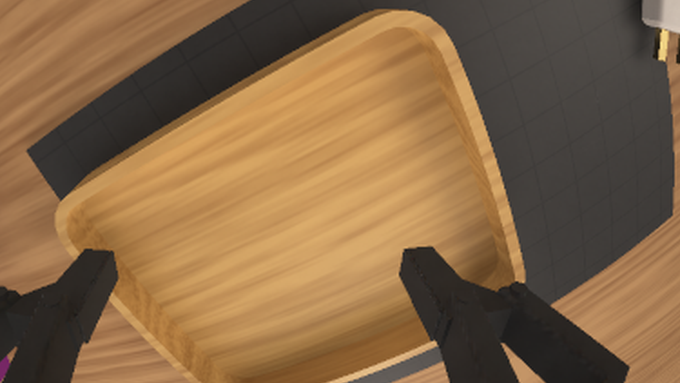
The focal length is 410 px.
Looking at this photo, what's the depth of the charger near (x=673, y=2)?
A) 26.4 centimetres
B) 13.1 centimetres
B
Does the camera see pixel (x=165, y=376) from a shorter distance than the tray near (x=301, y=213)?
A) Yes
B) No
B
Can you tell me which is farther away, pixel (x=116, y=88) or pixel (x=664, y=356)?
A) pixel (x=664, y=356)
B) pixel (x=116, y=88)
A
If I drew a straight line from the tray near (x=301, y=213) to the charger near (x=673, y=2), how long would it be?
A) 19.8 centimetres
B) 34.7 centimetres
A
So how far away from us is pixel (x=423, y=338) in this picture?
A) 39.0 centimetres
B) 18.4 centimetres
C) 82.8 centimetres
B
